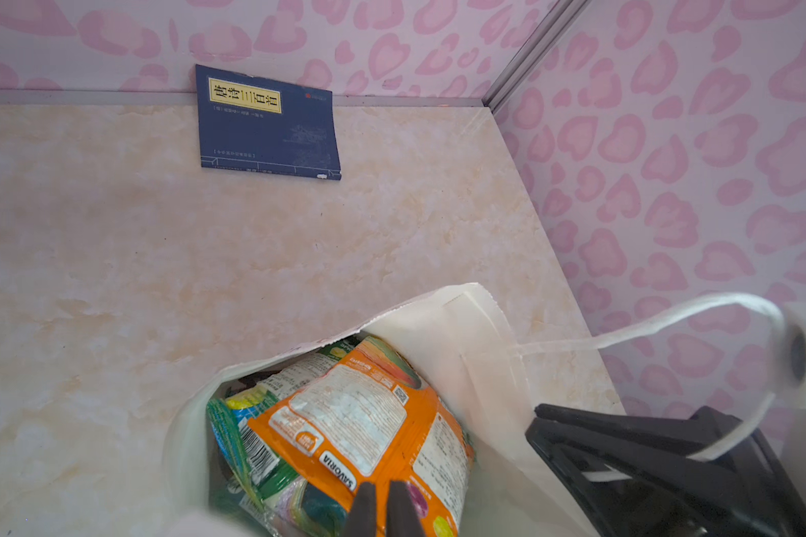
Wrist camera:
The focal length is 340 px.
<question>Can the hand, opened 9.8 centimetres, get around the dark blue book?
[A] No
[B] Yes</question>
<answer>[A]</answer>
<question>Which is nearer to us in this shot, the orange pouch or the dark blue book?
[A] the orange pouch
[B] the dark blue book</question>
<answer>[A]</answer>
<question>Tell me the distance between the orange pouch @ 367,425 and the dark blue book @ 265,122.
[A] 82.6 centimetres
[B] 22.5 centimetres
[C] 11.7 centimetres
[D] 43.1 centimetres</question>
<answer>[D]</answer>
